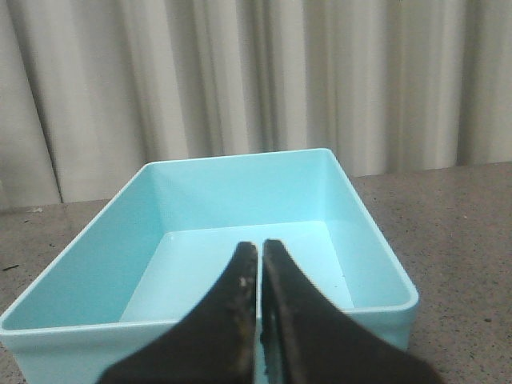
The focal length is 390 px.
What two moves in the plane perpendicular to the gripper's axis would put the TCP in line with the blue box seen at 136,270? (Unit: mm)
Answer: Go 124 millimeters left and 170 millimeters down.
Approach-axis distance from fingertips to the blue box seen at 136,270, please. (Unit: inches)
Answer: 10.5 inches along the approach axis.
